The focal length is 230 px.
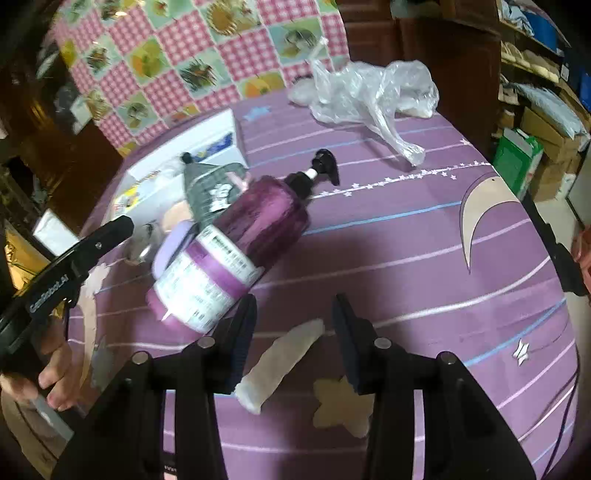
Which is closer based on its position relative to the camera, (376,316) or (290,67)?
(376,316)

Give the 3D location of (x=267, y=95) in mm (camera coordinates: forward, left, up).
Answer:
(475, 64, 368)

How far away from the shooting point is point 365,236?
17.7 cm

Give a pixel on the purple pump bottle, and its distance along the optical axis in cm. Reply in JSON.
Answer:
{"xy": [236, 251], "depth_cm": 14.4}

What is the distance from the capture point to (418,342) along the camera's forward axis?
0.394 feet

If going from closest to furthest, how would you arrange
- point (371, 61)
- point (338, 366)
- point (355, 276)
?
point (338, 366) → point (355, 276) → point (371, 61)

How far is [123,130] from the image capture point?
0.504 m

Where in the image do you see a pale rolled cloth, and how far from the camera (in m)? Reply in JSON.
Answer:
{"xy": [281, 366], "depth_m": 0.127}

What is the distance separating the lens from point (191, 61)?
381 millimetres

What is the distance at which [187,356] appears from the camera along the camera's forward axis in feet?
0.218

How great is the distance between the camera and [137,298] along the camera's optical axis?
0.213 meters

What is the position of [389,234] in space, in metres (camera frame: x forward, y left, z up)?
(0.172, -0.078, 0.007)

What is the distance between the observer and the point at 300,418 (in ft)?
0.371

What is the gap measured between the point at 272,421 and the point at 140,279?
21.7 centimetres

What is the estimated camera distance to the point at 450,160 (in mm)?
196

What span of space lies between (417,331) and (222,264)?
0.443 feet

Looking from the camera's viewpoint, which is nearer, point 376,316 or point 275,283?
point 376,316

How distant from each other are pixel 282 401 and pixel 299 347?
0.137 feet

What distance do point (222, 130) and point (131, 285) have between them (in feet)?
1.089

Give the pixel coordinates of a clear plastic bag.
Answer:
(369, 92)
